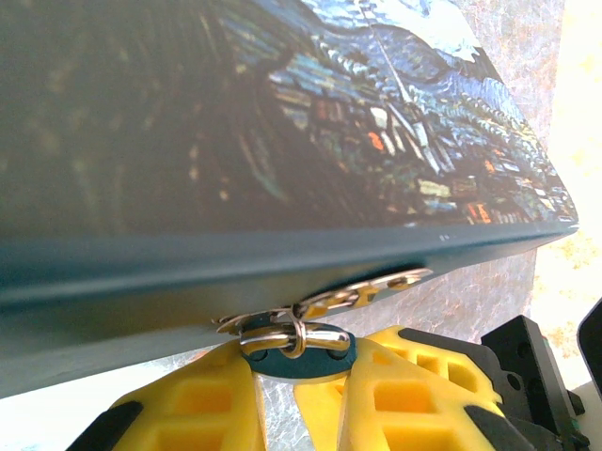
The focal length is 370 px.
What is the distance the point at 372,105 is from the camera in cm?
8.2

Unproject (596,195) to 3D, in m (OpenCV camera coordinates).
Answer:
(0.450, -0.046, 0.549)

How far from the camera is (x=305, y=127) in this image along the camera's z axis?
0.07 metres

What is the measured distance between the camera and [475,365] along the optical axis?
0.445 feet

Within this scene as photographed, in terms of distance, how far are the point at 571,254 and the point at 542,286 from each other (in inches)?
2.62

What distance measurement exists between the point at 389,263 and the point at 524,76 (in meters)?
0.47

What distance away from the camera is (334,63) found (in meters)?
0.08

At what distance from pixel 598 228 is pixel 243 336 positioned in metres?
0.66

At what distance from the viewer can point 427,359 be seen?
13.4 centimetres

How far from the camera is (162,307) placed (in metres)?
0.06

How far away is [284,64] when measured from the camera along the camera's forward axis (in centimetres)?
7.1

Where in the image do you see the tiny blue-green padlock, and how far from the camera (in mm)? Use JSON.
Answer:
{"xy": [303, 365], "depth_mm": 80}

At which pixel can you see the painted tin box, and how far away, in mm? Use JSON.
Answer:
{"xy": [282, 122], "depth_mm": 65}

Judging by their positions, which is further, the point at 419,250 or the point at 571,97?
the point at 571,97

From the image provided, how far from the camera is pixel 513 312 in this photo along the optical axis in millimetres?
481

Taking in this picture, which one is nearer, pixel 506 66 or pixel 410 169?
pixel 410 169

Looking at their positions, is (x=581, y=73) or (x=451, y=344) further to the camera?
(x=581, y=73)

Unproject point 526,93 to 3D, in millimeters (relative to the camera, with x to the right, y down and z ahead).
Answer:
(275, -159, 438)

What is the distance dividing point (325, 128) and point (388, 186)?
0.02 m
